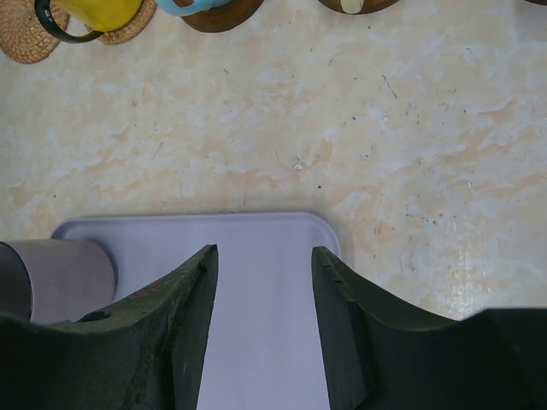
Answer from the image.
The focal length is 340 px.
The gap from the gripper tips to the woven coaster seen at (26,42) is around 43 cm.
